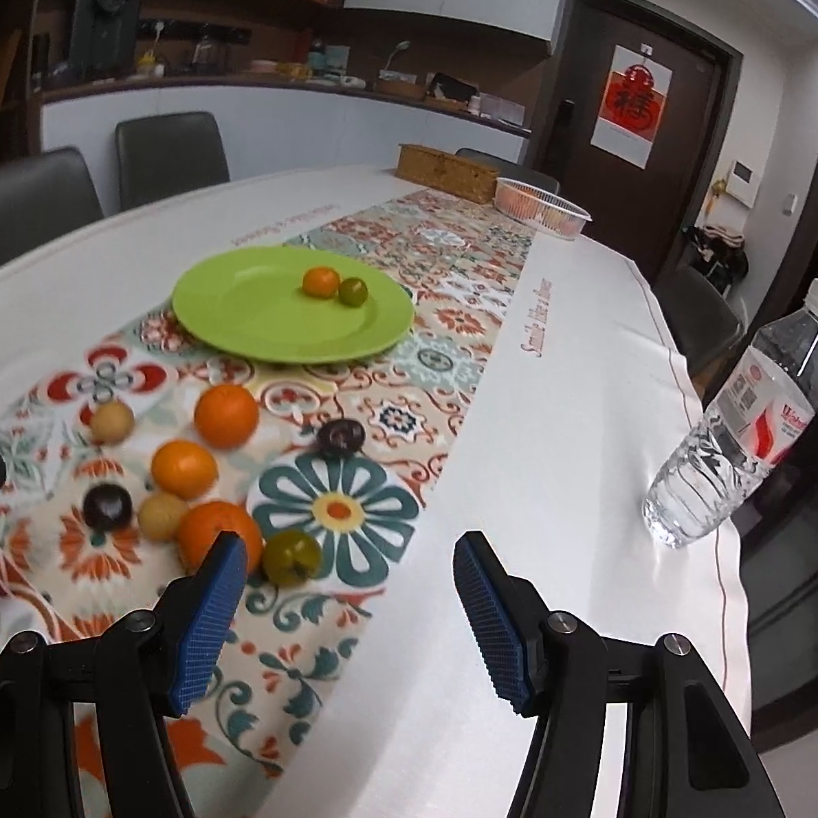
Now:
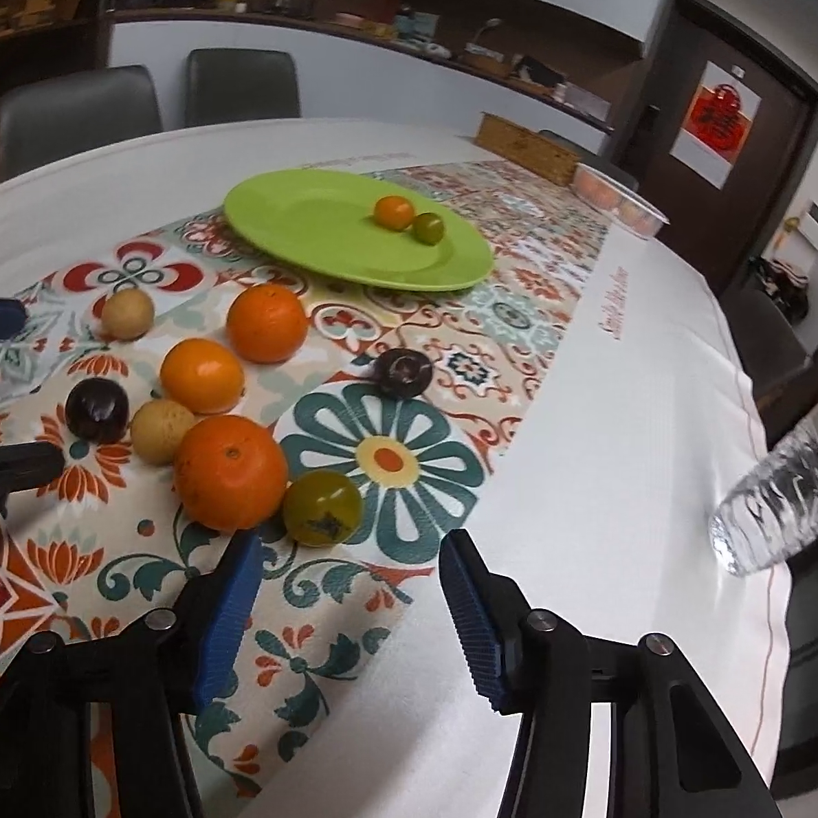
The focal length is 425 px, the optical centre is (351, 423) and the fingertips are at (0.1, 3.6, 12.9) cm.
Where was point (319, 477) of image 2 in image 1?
[286, 535]
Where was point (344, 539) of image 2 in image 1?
[312, 577]
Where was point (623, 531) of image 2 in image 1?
[550, 534]
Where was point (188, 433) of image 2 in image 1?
[182, 516]
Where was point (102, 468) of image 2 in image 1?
[120, 552]
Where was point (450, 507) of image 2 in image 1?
[392, 540]
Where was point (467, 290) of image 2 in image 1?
[392, 346]
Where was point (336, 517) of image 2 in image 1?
[302, 563]
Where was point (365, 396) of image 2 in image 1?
[313, 462]
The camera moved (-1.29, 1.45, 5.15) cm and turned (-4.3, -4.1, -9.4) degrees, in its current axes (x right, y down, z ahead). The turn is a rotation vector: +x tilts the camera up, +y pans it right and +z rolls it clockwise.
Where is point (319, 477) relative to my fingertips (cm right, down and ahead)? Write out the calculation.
Same point in image 1: (286, 535)
Lens distortion: too large to triangulate
Depth: about 14.6 cm
Right of the camera = (x - centre x) * depth / focal length = (319 - 351) * 14.6 / 425 = -1.1 cm
Down from the camera = (y - centre y) * depth / focal length = (477 - 423) * 14.6 / 425 = 1.9 cm
Offset = (right, down, depth) - fingertips = (-1.1, 1.9, 14.6) - (0.1, 3.6, 12.9) = (-1.2, -1.7, 1.7) cm
Would the fingertips close on that exact spot? no
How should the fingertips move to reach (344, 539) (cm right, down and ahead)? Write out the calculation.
Same point in image 1: (312, 577)
Lens distortion: too large to triangulate
Depth: about 14.6 cm
Right of the camera = (x - centre x) * depth / focal length = (344 - 351) * 14.6 / 425 = -0.2 cm
Down from the camera = (y - centre y) * depth / focal length = (539 - 423) * 14.6 / 425 = 4.0 cm
Offset = (right, down, depth) - fingertips = (-0.2, 4.0, 14.6) - (0.1, 3.6, 12.9) = (-0.3, 0.4, 1.7) cm
Would the fingertips close on that exact spot? no
